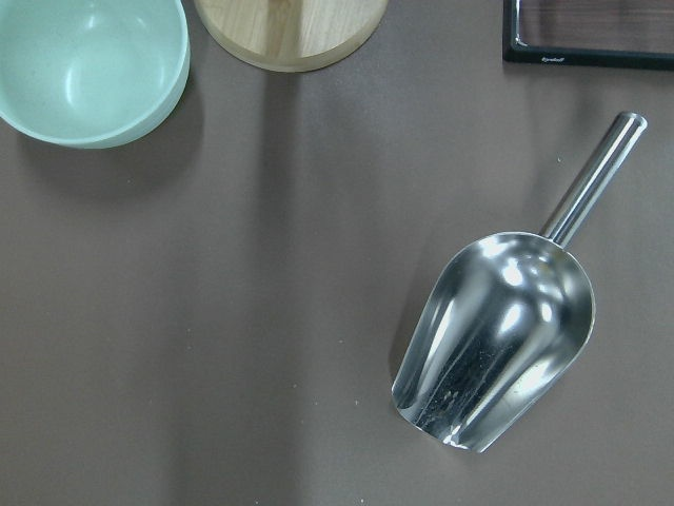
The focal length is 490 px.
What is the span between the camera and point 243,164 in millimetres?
352

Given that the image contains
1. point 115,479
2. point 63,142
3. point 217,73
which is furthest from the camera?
point 217,73

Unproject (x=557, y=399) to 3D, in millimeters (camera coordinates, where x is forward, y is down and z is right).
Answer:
(332, 100, 149)

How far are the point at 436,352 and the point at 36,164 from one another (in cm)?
31.2

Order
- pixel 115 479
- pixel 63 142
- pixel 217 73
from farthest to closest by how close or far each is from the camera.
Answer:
pixel 217 73, pixel 115 479, pixel 63 142

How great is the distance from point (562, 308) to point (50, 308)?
344 mm

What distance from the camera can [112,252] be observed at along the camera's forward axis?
1.130ft

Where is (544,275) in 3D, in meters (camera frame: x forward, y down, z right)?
(0.307, 0.015, 0.130)

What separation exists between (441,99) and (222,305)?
0.216 meters

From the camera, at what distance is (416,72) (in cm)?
35.9

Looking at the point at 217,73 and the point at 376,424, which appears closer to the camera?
the point at 376,424

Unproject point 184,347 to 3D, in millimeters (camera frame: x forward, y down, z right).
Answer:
(337, 66, -106)

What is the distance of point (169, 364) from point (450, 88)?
281 millimetres

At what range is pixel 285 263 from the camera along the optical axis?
0.343 meters

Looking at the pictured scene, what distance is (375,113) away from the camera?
14.01 inches

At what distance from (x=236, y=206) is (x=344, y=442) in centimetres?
18.0

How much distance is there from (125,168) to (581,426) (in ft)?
1.200

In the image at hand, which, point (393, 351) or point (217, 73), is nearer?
point (393, 351)

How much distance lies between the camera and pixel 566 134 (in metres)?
0.353

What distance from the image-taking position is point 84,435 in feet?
1.082

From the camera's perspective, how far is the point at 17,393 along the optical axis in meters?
0.333

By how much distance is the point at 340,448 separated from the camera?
329 millimetres
